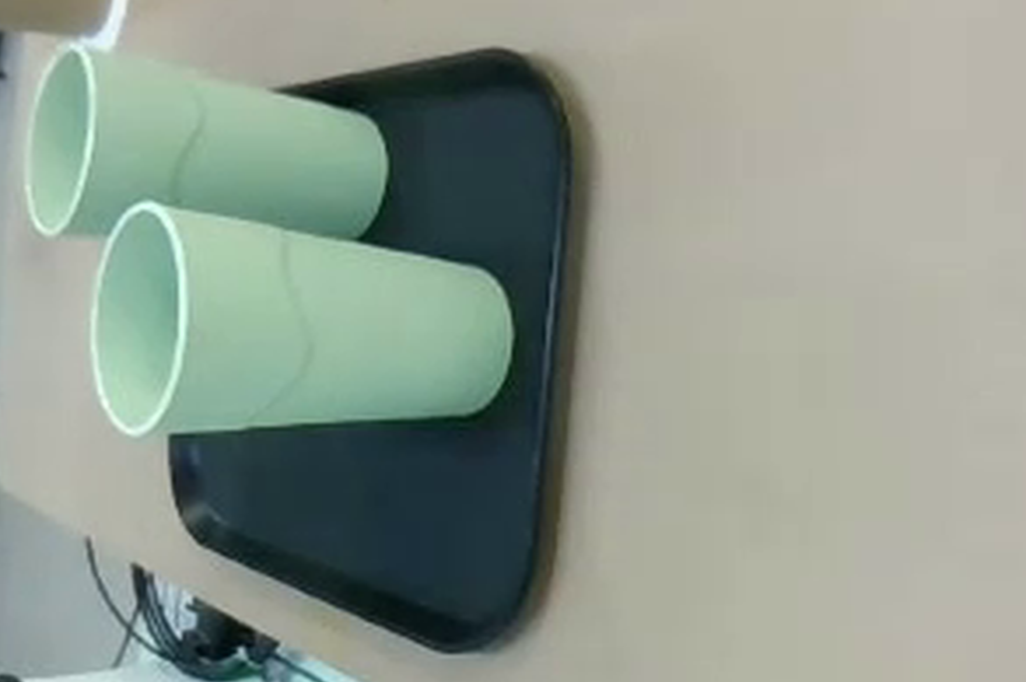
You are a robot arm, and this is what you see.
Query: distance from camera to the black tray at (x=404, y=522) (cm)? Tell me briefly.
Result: The black tray at (x=404, y=522) sits 59.9 cm from the camera.
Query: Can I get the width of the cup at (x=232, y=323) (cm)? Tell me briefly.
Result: Edge to edge, the cup at (x=232, y=323) spans 7.1 cm.
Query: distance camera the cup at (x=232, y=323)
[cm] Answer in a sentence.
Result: The z-distance from the camera to the cup at (x=232, y=323) is 44.1 cm.
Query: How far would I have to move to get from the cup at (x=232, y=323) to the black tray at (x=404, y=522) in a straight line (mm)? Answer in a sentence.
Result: The real-world distance between the cup at (x=232, y=323) and the black tray at (x=404, y=522) is approximately 184 mm.
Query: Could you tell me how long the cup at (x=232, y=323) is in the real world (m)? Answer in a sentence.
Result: Taking its longest dimension, the cup at (x=232, y=323) measures about 0.173 m.
